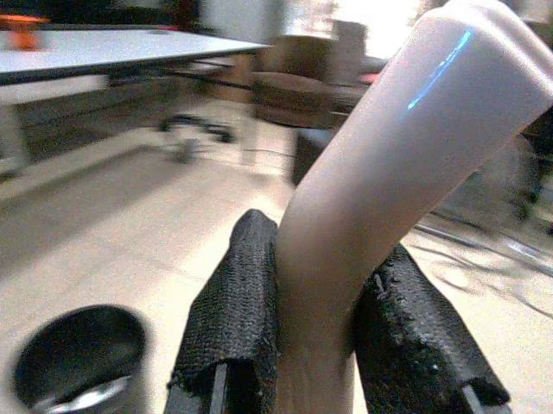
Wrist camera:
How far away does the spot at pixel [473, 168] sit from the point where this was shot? I'd estimate 2.5 in.
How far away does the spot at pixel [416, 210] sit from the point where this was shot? I'd estimate 2.7 in.
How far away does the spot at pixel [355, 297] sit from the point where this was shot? I'd estimate 2.7 in.
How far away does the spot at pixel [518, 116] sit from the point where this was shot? I'd estimate 2.3 in.
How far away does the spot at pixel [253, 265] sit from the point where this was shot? I'd estimate 2.7 in.
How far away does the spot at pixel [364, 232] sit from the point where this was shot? I'd estimate 2.5 in.
